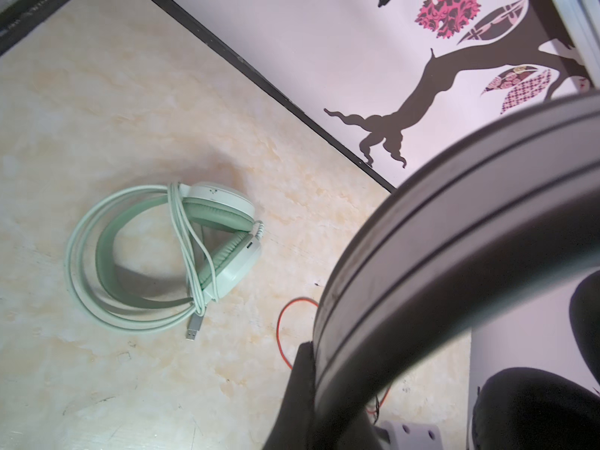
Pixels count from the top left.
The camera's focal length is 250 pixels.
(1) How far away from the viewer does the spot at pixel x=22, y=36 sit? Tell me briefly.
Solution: 35.0 centimeters, roughly.
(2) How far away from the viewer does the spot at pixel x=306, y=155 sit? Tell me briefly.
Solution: 54.2 centimeters, roughly.
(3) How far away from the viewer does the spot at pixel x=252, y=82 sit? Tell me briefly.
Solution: 50.4 centimeters, roughly.
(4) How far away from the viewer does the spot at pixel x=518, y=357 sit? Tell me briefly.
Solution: 67.4 centimeters, roughly.
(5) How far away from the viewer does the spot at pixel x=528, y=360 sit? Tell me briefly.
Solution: 65.3 centimeters, roughly.
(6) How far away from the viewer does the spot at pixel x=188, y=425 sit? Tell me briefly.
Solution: 37.3 centimeters, roughly.
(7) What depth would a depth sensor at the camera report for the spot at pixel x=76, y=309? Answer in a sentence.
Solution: That's 33.7 centimeters.
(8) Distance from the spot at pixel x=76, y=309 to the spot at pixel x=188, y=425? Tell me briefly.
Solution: Looks like 20.6 centimeters.
